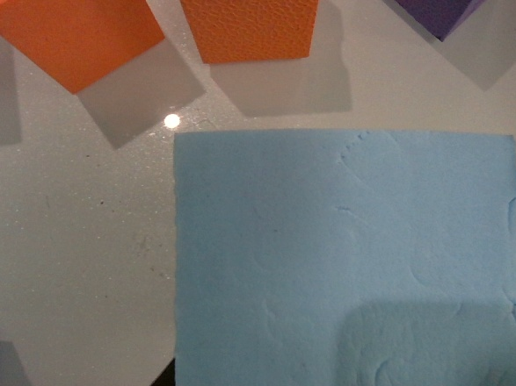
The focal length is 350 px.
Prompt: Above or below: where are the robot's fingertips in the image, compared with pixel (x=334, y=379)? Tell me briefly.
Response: The robot's fingertips appear above pixel (x=334, y=379) in the image.

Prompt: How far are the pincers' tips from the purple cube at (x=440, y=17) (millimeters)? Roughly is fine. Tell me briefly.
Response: Estimated at 180 mm.

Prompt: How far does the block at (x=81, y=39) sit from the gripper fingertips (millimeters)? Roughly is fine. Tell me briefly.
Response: Around 161 mm, I'd say.

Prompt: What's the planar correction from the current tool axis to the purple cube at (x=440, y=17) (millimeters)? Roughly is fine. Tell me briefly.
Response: Go 80 mm to the right and 69 mm up.

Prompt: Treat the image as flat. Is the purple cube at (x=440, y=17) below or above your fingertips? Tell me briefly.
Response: In the image, the purple cube at (x=440, y=17) is above the fingertips.

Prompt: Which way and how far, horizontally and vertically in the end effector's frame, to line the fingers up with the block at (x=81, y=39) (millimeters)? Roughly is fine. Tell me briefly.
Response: You'd move 104 mm to the left and 59 mm up.

